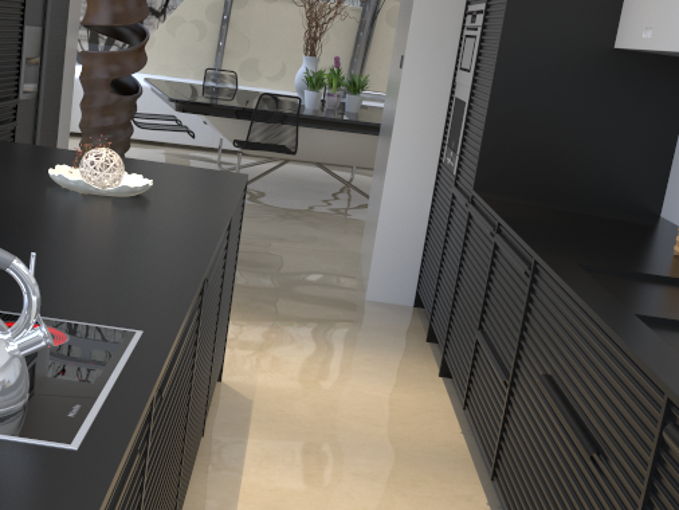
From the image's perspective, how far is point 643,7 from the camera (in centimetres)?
482

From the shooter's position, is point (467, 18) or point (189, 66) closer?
point (467, 18)

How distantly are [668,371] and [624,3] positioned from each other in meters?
2.95

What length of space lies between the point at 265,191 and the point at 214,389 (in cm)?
639

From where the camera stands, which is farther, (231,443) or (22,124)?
(22,124)

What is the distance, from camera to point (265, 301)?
6.39m

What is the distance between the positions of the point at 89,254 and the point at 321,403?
6.99 ft

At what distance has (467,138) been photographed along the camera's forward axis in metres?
5.69

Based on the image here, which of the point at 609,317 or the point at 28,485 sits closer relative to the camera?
the point at 28,485

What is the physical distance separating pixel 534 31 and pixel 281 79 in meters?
8.62

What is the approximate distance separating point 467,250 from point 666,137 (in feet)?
3.15

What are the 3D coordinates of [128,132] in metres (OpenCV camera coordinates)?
(-1.52, -0.88, 8.55)

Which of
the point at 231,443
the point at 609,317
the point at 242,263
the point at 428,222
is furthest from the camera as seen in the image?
the point at 242,263

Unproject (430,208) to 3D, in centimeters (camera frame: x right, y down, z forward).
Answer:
(50, -25, 671)

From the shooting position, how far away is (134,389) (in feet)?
6.02

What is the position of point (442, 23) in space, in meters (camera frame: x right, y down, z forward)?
(0.54, -1.23, 6.53)

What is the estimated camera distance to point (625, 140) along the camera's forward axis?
524cm

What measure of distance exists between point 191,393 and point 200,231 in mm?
584

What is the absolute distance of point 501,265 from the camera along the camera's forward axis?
4.38m

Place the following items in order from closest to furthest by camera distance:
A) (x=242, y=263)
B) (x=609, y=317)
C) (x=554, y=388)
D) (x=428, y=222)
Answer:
1. (x=609, y=317)
2. (x=554, y=388)
3. (x=428, y=222)
4. (x=242, y=263)

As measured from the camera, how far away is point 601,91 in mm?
5205

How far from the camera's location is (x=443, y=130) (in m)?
6.64

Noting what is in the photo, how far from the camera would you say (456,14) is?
6.53 meters
